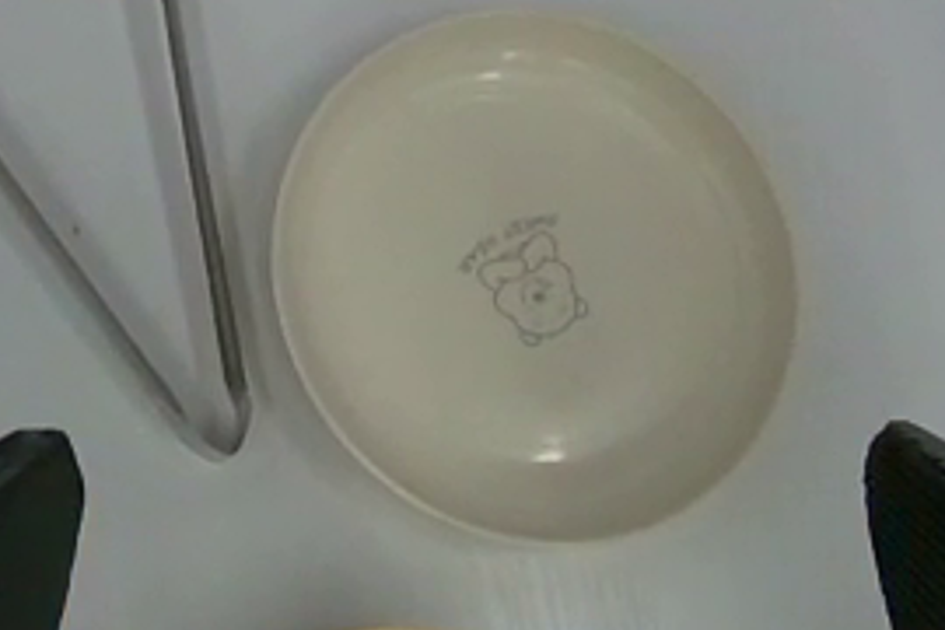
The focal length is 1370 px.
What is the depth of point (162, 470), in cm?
46.2
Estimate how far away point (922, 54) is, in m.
0.589
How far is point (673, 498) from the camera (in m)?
0.486
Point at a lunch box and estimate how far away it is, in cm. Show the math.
Pixel: (530, 271)
Edge pixels: (274, 278), (796, 278)
Size in pixels = 796 - 274 = 522 px
Actual size ~ 19.8 cm
Depth = focal length * actual size / size in pixels = 1370 * 19.8 / 522 = 52.0 cm
